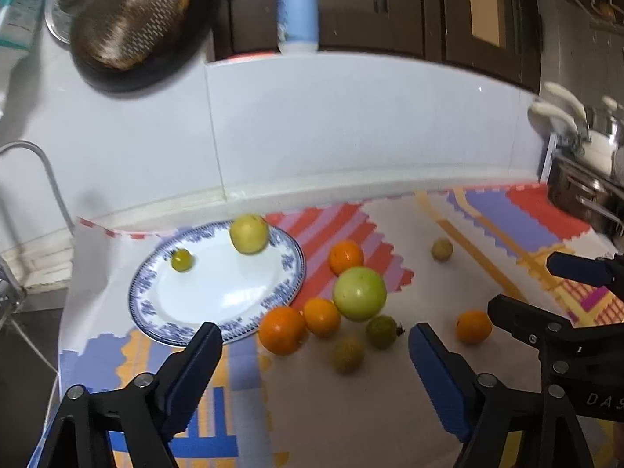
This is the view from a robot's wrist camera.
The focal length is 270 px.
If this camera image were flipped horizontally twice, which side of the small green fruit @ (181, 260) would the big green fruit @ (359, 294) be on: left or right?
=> Right.
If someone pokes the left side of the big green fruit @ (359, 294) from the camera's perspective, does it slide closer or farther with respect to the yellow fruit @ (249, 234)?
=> Farther.
